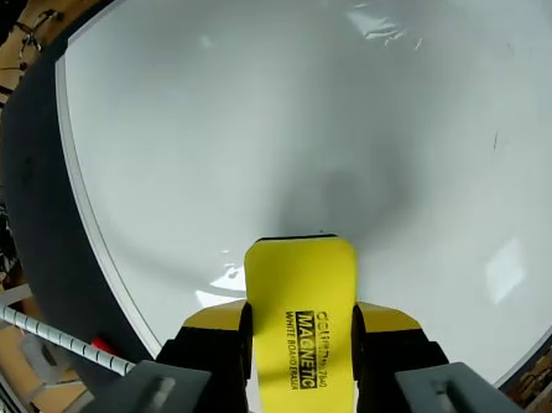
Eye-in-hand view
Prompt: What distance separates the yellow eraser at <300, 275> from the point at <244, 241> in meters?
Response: 0.079

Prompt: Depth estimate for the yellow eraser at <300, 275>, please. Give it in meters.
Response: 0.102

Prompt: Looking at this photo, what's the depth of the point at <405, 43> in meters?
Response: 0.162

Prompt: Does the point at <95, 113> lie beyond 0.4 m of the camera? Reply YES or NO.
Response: NO

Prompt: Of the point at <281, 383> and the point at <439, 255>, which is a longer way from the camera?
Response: point at <439, 255>

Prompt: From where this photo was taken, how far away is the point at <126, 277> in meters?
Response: 0.182

